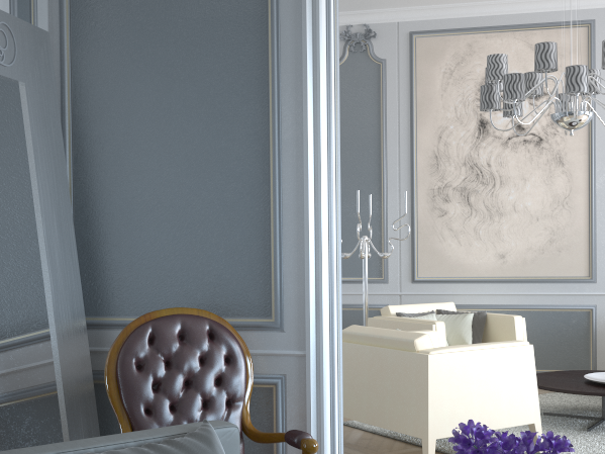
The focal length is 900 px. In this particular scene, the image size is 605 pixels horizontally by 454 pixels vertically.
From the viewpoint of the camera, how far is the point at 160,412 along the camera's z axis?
279 centimetres

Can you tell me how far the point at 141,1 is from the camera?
10.5ft

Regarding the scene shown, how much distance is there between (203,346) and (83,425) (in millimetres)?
515

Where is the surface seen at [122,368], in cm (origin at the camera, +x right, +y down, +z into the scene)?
(-56, 44, 279)

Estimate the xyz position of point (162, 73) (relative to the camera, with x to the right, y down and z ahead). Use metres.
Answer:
(-0.50, -0.54, 3.19)

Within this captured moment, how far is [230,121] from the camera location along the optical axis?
3.13m

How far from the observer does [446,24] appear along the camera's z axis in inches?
259

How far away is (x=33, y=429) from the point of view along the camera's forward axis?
273cm

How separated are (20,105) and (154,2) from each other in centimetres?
62

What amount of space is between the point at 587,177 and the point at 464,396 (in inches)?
113

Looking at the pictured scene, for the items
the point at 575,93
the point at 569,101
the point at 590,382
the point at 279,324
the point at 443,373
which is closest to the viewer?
the point at 279,324

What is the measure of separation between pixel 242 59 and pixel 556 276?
3947 mm

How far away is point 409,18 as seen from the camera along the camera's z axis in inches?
261

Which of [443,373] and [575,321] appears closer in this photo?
[443,373]

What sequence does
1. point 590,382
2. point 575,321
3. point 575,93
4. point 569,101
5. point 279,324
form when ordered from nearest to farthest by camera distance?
1. point 279,324
2. point 575,93
3. point 590,382
4. point 569,101
5. point 575,321

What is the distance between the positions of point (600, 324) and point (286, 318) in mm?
3915

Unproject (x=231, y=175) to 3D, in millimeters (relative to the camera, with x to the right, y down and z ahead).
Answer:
(-246, -179, 3124)

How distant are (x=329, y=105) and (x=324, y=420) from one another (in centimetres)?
109

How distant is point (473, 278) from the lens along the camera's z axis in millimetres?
6510

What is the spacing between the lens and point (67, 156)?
128 inches

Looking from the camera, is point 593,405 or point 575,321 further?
point 575,321

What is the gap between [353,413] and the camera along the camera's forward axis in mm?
4402

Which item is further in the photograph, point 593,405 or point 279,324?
point 593,405
